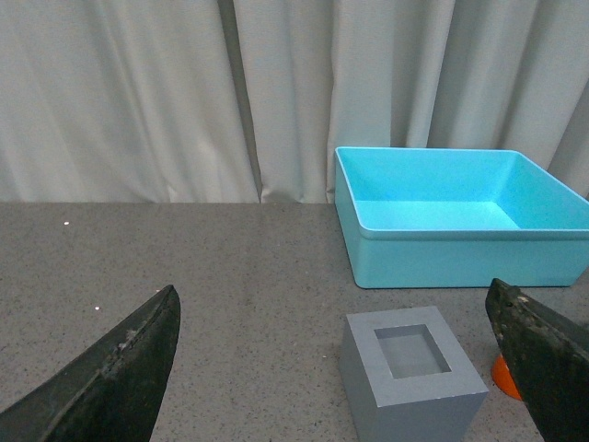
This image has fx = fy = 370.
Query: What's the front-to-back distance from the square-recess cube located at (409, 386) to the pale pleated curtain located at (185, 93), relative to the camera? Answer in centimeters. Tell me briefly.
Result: It's 27.6 centimeters farther away.
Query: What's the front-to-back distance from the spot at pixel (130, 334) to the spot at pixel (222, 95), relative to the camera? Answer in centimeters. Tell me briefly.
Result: It's 46.8 centimeters farther away.
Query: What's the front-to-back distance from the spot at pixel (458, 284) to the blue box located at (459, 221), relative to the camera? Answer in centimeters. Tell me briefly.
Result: It's 13.8 centimeters farther away.
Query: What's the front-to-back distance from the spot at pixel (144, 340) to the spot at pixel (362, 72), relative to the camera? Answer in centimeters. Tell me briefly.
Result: It's 45.6 centimeters farther away.
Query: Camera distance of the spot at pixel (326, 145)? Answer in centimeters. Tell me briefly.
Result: 62.3 centimeters from the camera.
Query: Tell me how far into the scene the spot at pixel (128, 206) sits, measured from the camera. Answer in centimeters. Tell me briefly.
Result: Roughly 63.8 centimeters from the viewpoint.
